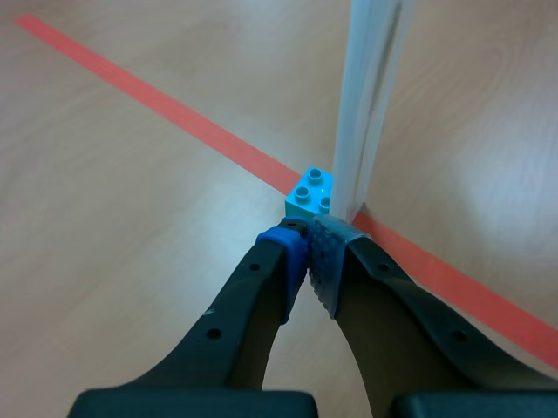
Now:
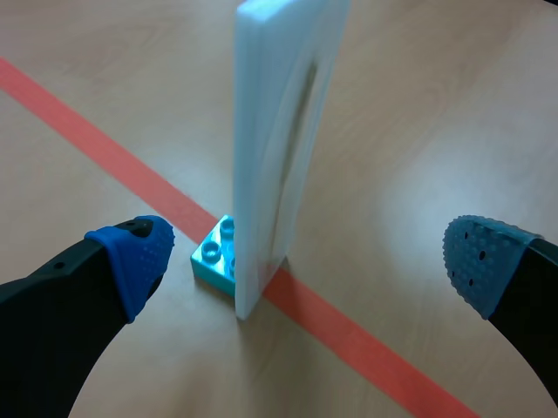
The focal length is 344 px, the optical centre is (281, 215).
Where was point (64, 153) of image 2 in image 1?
[169, 131]
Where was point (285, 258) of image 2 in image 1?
[363, 204]
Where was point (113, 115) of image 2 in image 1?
[203, 98]
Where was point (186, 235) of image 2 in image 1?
[276, 188]
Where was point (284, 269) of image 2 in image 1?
[364, 213]
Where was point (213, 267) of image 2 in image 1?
[304, 207]
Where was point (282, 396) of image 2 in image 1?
hidden
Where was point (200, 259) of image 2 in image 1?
[293, 202]
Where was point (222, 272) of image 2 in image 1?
[313, 210]
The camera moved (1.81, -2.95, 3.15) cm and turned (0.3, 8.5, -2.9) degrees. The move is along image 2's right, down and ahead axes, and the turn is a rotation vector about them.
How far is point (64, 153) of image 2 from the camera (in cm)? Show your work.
Same point in image 1: (169, 131)
Lens distortion: small
Corrected for the turn = (169, 131) rotated by (-0.3, -8.5, 2.9) degrees = (114, 121)
Shift in x = 114 - 64 = 50 px
Pixels from centre = 114 - 281 = -167 px
Depth = (focal length * move right - pixels from centre * move ahead) / shift = (344 * 1.81 - (-167) * 3.15) / 50 = (622.64 - (-526.05)) / 50 = 1148.69 / 50 = 23.0 cm
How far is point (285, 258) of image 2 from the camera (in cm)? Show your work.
Same point in image 1: (363, 204)
Lens distortion: small
Corrected for the turn = (363, 204) rotated by (-0.3, -8.5, 2.9) degrees = (311, 209)
Shift in y = 209 - 258 = -49 px
Pixels from centre = 209 - 215 = -6 px
Depth = (focal length * move down - pixels from centre * move ahead) / shift = (344 * (-2.95) - (-6) * 3.15) / (-49) = (-1014.8 - (-18.9)) / (-49) = -995.9 / (-49) = 20.3 cm
